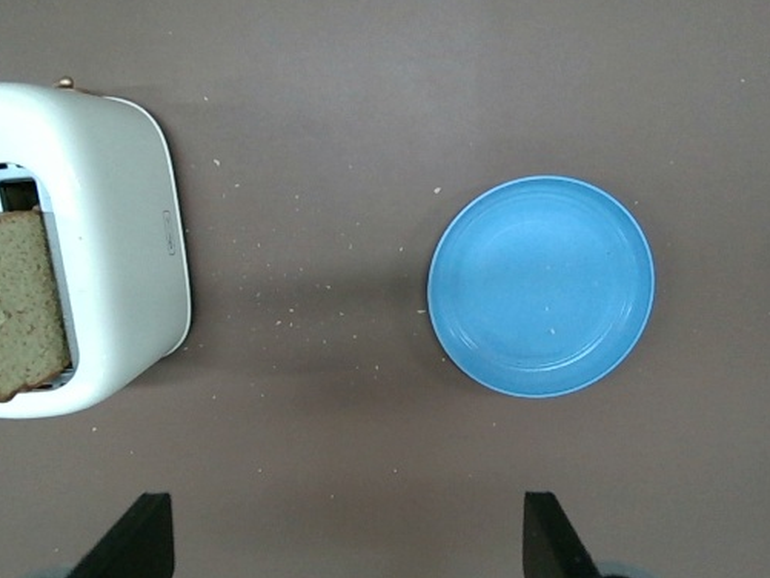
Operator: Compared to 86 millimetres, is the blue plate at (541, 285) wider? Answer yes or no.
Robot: yes
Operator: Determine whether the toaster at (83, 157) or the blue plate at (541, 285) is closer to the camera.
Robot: the toaster
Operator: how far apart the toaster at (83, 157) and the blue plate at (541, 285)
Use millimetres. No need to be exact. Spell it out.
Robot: three hundred eighty millimetres
